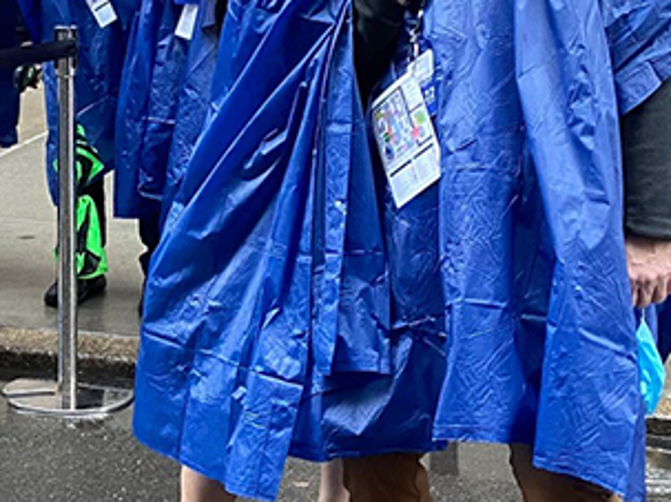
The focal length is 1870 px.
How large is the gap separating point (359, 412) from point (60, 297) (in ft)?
6.98

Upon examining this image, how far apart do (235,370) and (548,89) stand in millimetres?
737

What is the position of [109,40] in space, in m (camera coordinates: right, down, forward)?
(-0.71, -0.66, 5.86)

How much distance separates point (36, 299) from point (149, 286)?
289 centimetres

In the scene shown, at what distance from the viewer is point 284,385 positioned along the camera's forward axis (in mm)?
3166

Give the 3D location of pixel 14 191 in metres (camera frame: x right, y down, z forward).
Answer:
(-1.37, -0.26, 7.92)

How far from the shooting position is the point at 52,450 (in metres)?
4.94

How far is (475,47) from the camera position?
3019 mm

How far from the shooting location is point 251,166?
3.26 metres

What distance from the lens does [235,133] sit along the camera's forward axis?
3.31 m

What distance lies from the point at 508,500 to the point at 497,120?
6.09 feet

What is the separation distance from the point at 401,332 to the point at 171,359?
1.55ft

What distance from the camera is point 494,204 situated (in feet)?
9.84

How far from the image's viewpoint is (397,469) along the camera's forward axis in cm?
343

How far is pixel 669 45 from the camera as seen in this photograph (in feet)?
9.91

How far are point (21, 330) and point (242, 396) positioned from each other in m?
2.75

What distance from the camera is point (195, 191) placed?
339cm

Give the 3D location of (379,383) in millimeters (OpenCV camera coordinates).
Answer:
(73, 224, 3168)
